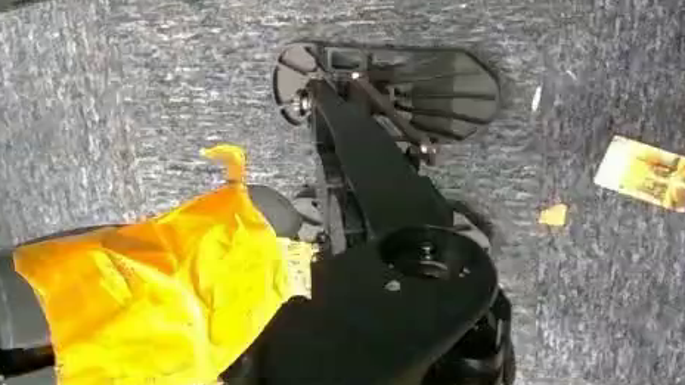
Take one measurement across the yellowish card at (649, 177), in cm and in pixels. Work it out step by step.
Physical span ~ 5.3 cm
Edges: (643, 199), (659, 149)
Span in pixels = sqrt((659 - 643)**2 + (199 - 149)**2) = 52 px
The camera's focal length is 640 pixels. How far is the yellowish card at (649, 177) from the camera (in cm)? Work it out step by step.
Depth = focal length * physical span / span in pixels = 640 * 5.3 / 52 = 65.2 cm
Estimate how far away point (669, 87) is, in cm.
57.6
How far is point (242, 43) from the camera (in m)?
0.718
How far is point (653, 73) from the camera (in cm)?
57.6
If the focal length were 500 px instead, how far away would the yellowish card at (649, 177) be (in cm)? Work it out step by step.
Depth = focal length * physical span / span in pixels = 500 * 5.3 / 52 = 51.0 cm
